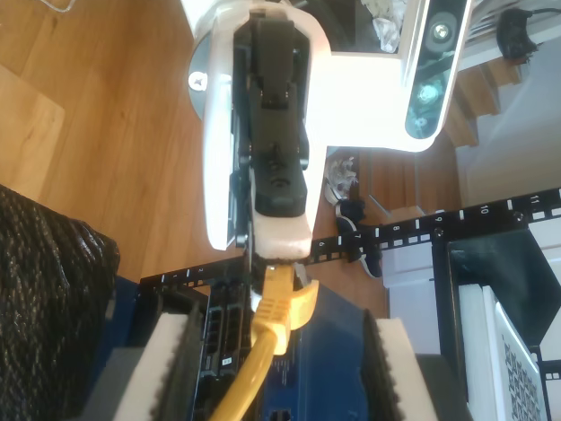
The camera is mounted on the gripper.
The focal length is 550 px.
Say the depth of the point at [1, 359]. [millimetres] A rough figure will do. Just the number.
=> 527
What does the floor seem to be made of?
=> Wood
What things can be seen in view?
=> A white and black gripper, a yellow cable, black numbered rails, a white device with vent slots, shoes on the floor and some wooden steps.
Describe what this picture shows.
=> A white and black gripper is over a yellow cable connector near a black rack frame with numbered rails, in a room with a wooden floor.
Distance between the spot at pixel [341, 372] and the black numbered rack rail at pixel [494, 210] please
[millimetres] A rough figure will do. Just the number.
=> 259
